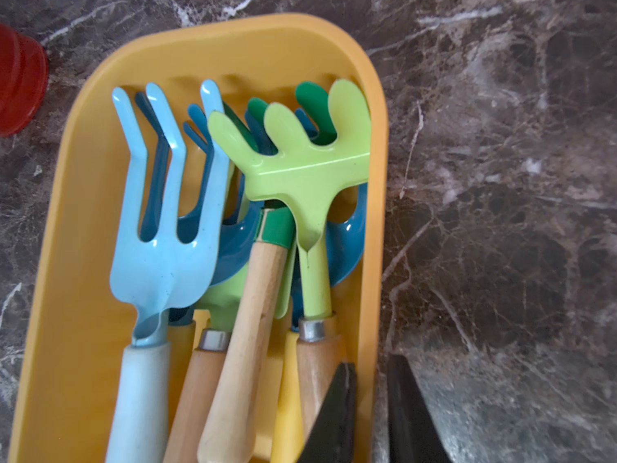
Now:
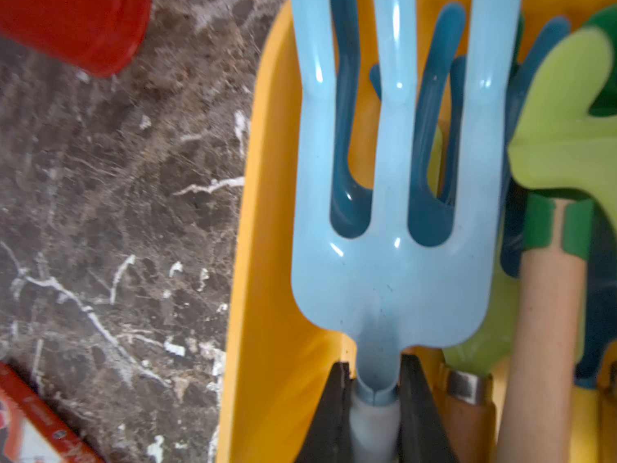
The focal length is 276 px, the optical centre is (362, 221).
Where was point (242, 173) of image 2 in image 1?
hidden
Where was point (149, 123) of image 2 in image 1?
[41, 170]
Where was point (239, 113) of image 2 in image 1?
hidden
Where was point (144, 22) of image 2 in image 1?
[41, 93]
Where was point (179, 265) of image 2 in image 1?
hidden
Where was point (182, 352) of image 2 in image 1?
hidden
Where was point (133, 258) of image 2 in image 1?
[20, 285]
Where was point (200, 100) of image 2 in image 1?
hidden
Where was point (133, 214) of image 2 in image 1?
[23, 247]
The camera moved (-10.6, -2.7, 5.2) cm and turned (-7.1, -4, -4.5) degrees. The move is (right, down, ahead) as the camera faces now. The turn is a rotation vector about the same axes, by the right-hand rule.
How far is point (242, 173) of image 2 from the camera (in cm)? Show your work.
In image 1: hidden, so can't triangulate
Depth by eye ≈ 17.4 cm
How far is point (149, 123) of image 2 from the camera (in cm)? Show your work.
In image 1: (41, 170)
Lens distortion: small
Corrected for the turn = (41, 170) rotated by (7.1, 4, 4.5) degrees = (79, 115)
Shift in x = 79 − 149 = -70 px
Pixels from centre = 79 − 362 = -283 px
Depth = (focal length × move right − pixels from centre × move ahead) / shift = (276 × (-10.6) − (-283) × 5.2) / (-70) = (-2925.6 − (-1471.6)) / (-70) = -1454 / (-70) = 20.8 cm
